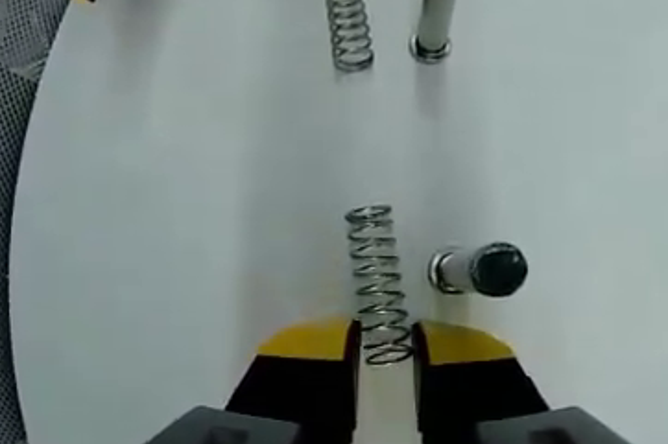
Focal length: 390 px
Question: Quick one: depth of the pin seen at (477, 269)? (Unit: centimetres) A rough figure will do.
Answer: 7 cm.

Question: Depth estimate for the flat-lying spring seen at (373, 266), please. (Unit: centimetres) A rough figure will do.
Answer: 13 cm.

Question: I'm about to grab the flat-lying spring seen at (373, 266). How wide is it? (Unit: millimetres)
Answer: 15 mm.

